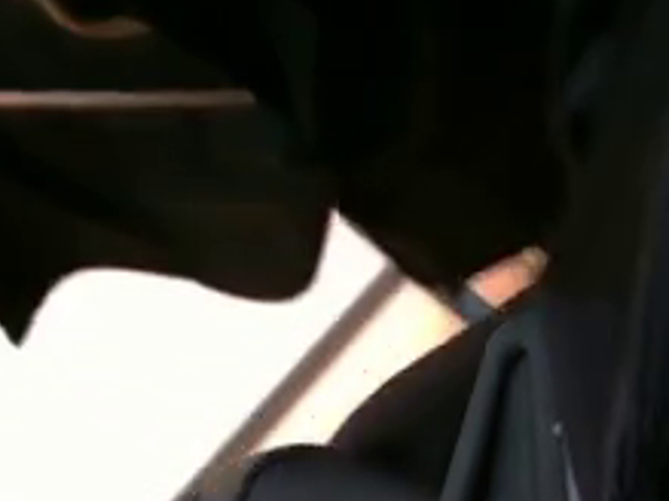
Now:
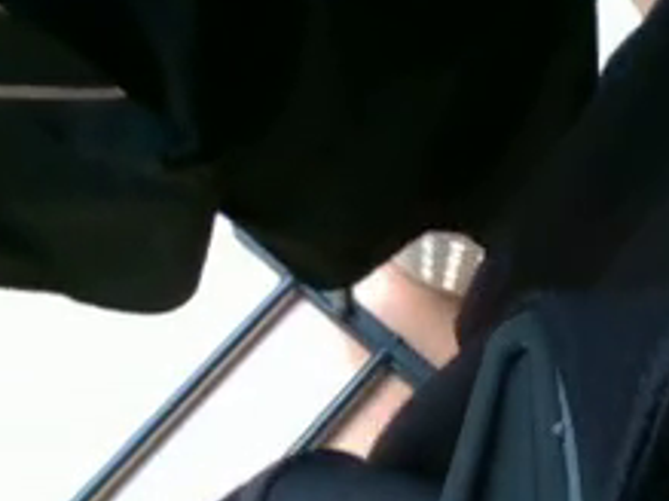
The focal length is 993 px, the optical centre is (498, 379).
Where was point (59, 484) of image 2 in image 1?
[186, 457]
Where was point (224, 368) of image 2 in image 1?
[336, 346]
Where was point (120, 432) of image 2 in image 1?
[241, 408]
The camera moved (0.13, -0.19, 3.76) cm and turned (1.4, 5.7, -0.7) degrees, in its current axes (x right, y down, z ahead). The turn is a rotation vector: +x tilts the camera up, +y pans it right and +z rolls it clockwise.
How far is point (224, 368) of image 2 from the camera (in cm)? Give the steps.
In image 1: (336, 346)
Lens distortion: small
Corrected for the turn = (336, 346) rotated by (-1.4, -5.7, 0.7) degrees = (233, 367)
Parallax in x = 233 - 224 = 9 px, too small to triangulate
Depth by eye ≈ 133.4 cm
